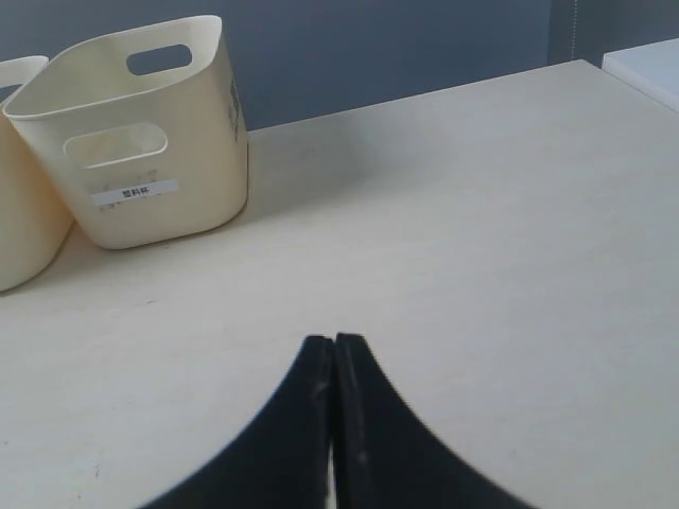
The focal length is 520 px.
depth separation pixel (476,348) to pixel (157,44) ... 27.6cm.
camera proximity pixel (118,374) vs pixel (285,89) ... Pixel (118,374).
more distant of pixel (87,204) / pixel (577,46) ... Pixel (577,46).
pixel (506,170) depth (from camera) ... 48.9cm.
distance between pixel (285,89) and pixel (577,46) ... 51.9cm.
